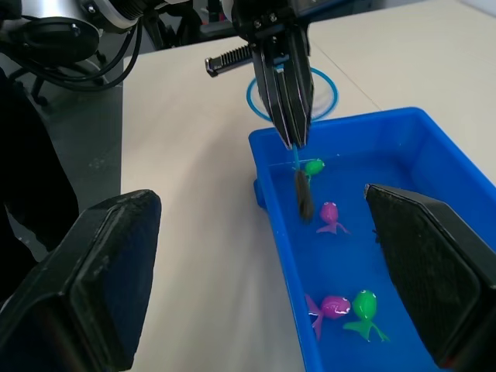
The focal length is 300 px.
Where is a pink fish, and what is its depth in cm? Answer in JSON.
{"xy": [329, 208], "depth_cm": 30.0}
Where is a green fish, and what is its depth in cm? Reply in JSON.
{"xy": [364, 304], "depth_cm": 23.4}
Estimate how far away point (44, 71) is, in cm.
29.7
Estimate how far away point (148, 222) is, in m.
0.082
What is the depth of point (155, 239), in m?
0.090
